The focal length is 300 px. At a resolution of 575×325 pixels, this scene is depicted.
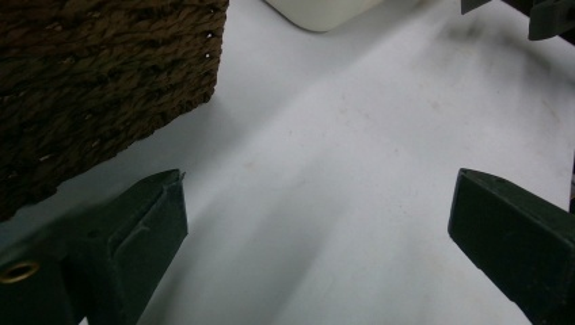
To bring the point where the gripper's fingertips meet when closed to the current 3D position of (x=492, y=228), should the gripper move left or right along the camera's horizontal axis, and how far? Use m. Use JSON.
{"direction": "right", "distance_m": 0.042}

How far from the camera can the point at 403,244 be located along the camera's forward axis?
142 millimetres

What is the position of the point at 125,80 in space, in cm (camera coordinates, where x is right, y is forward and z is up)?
(-5.5, 9.9, 2.8)

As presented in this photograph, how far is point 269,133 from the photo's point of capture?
0.152 m

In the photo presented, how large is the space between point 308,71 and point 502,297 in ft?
0.528

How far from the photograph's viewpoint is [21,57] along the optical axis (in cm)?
7.1

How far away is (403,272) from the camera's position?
0.439ft

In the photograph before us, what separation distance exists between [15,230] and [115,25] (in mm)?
77

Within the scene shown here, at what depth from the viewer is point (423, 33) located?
263 millimetres

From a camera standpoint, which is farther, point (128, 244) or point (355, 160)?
point (355, 160)

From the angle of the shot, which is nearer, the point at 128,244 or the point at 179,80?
the point at 128,244

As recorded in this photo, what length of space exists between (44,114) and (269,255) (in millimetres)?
89

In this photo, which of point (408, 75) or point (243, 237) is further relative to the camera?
point (408, 75)

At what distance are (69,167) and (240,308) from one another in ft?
0.261

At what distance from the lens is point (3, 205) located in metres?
0.092

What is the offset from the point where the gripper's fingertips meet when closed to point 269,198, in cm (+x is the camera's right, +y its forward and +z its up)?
(-1.8, 1.9, -0.9)

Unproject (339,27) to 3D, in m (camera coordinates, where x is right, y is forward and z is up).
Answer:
(0.039, 0.224, 0.103)

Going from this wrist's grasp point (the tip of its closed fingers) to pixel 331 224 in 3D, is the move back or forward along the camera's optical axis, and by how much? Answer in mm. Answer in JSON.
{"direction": "forward", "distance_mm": 22}

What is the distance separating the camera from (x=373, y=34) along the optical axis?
0.235 meters

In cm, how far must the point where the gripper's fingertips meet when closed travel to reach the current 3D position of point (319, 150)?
4.5

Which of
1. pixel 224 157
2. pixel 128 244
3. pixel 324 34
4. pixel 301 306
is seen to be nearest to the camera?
pixel 128 244

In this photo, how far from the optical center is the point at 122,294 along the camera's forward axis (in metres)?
0.060

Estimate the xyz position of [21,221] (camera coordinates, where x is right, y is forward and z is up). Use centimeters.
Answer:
(-9.2, 10.0, -2.0)

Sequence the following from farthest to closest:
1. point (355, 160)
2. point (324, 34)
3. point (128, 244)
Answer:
point (324, 34) → point (355, 160) → point (128, 244)

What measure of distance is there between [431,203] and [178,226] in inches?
5.27

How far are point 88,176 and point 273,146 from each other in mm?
80

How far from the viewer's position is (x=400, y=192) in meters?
0.158
